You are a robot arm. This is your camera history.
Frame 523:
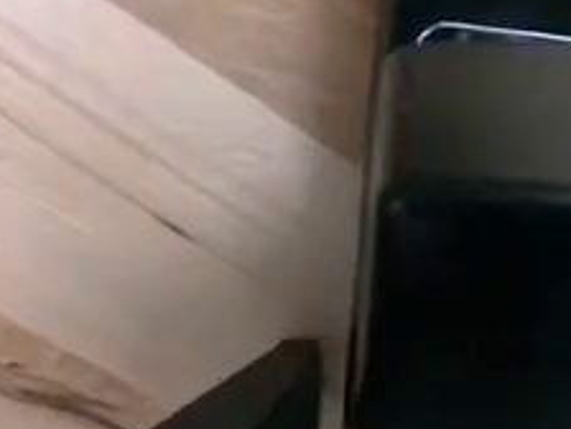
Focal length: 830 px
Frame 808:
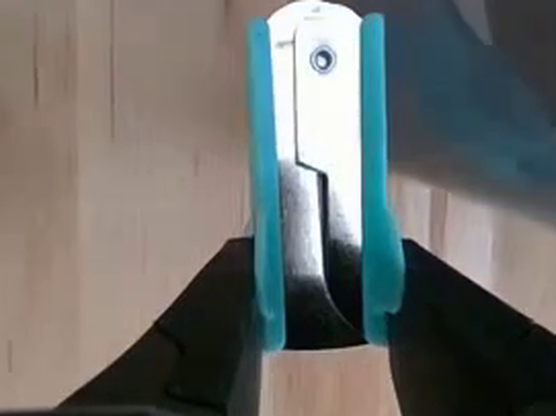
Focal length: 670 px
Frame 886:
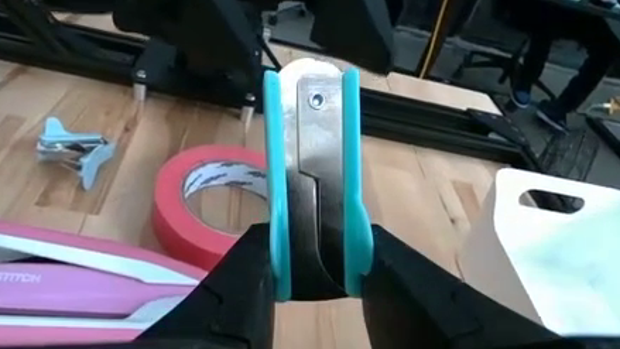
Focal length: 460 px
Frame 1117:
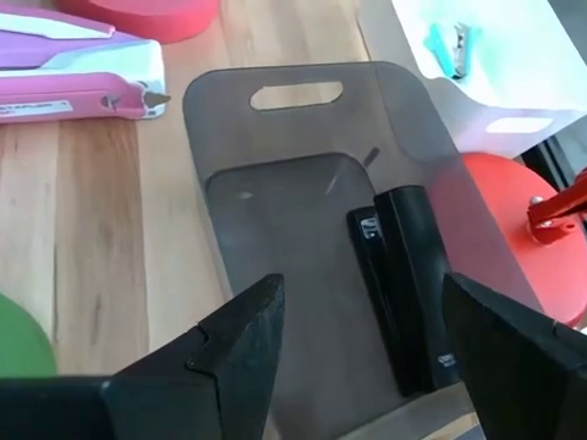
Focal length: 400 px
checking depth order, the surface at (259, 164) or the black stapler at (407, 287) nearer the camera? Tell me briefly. The black stapler at (407, 287) is nearer.
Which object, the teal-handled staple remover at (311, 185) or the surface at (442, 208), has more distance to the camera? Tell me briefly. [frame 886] The surface at (442, 208), it's more distant.
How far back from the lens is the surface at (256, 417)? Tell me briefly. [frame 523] 3.3 inches from the camera.
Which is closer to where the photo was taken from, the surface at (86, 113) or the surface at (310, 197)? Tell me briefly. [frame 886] The surface at (310, 197) is nearer.
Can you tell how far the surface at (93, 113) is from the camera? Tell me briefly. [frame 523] That's 3.9 inches.
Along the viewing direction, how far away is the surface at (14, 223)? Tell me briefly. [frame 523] Around 4.2 inches.
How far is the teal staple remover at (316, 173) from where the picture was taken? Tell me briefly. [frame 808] 4.1 inches, roughly.
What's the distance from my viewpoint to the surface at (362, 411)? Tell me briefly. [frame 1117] 8.8 inches, roughly.
